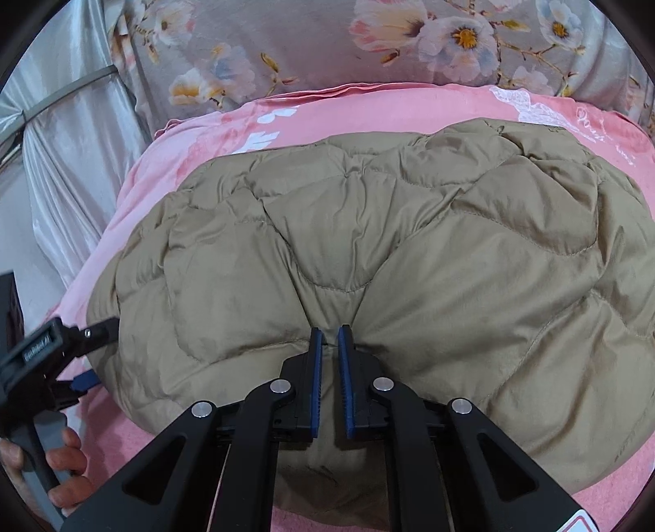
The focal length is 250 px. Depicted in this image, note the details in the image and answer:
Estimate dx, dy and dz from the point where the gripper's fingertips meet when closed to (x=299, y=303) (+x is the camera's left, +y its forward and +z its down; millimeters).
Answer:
(18, 7, -20)

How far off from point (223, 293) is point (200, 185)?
0.529 feet

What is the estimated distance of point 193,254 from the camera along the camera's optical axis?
0.506ft

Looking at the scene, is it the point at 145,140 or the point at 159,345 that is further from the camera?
the point at 145,140

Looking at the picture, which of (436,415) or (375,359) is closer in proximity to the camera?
(436,415)

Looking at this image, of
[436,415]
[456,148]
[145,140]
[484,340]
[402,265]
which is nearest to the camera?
[436,415]

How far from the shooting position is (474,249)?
115 millimetres

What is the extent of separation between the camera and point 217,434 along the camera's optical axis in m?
0.060

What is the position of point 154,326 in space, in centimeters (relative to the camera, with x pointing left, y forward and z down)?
(11.5, 13.5, 3.5)

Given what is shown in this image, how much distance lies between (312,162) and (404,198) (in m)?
0.088

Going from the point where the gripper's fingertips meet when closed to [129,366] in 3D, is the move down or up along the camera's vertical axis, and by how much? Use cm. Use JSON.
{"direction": "down", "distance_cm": 2.9}

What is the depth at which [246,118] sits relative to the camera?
54.4cm

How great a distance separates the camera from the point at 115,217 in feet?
1.459

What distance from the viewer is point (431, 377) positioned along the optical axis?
0.097 m

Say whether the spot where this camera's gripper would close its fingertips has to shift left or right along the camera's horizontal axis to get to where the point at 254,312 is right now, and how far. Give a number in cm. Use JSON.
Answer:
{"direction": "left", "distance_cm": 4.1}

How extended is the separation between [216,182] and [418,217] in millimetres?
195

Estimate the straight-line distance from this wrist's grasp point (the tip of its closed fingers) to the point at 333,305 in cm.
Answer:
2.0

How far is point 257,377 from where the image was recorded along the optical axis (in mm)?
110

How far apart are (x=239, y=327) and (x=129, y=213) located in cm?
56.4

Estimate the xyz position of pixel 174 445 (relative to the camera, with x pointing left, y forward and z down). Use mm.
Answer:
(44, 49, 48)

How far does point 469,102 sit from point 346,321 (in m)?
0.522

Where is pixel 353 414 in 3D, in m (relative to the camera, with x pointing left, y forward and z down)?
(-0.007, 0.069, 0.043)

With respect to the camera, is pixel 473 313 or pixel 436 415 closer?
pixel 436 415

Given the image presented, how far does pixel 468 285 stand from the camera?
4.14 inches

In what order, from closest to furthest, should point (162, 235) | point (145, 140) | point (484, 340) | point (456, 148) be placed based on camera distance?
point (484, 340)
point (456, 148)
point (162, 235)
point (145, 140)

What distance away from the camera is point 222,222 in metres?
0.176

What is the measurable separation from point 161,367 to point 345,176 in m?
0.181
